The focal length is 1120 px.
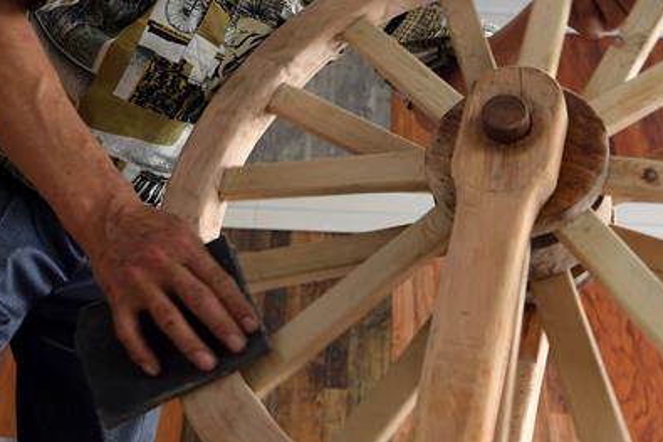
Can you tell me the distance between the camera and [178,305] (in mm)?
937

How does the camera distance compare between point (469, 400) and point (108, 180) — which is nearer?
point (469, 400)

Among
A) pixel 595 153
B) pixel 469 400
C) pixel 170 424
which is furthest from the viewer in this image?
pixel 170 424

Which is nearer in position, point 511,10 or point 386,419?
point 386,419

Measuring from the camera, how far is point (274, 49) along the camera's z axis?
1.12 m

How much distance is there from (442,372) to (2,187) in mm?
732

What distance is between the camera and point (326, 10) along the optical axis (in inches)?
45.0

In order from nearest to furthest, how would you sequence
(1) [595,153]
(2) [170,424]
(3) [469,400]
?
(3) [469,400], (1) [595,153], (2) [170,424]

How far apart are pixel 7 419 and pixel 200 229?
2255 millimetres

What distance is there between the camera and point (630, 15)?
3.63ft

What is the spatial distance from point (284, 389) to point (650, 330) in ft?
7.24

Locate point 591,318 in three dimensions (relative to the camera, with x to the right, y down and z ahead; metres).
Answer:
(0.76, 0.28, 3.28)

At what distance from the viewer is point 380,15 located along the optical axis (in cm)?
116

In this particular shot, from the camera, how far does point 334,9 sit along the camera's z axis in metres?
1.14

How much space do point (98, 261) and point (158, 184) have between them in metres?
0.48

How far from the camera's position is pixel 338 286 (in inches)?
38.9

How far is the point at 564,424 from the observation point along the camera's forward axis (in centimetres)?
315

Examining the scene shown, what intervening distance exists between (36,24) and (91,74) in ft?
0.32

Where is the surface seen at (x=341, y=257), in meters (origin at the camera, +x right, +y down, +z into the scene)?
(0.01, 0.03, 1.07)

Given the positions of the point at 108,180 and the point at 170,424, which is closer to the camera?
the point at 108,180

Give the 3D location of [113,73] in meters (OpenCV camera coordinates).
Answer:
(-0.26, -0.18, 1.34)

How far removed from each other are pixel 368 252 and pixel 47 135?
33cm

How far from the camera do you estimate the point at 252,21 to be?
1.43 m
